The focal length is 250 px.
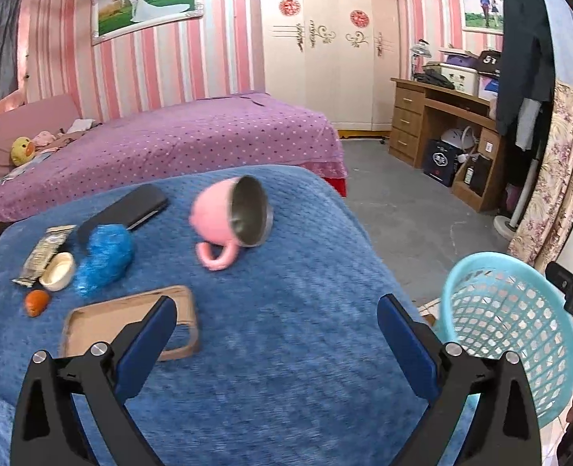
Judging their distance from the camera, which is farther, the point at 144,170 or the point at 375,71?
the point at 375,71

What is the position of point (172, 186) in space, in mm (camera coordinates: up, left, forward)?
(79, 193, 381)

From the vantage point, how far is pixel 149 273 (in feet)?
0.796

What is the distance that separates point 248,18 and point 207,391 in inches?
122.92

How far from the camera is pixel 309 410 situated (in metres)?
0.136

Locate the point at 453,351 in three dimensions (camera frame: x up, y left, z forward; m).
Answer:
(-0.040, -0.057, 0.062)

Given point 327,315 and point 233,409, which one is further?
point 327,315

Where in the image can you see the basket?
(515, 319)

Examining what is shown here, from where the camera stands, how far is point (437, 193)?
149.5 cm

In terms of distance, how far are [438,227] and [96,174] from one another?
5.502ft

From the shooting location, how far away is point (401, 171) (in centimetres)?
179.6

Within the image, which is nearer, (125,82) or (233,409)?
(233,409)

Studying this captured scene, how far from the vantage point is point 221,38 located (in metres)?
2.029

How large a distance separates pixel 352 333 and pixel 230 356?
100 millimetres

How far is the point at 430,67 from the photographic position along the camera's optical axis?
1.590 m

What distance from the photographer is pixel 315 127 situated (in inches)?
37.61

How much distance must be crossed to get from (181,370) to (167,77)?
2949mm

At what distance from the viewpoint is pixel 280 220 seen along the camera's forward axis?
0.306 m

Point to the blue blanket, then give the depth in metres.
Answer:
[276, 335], 0.188 metres
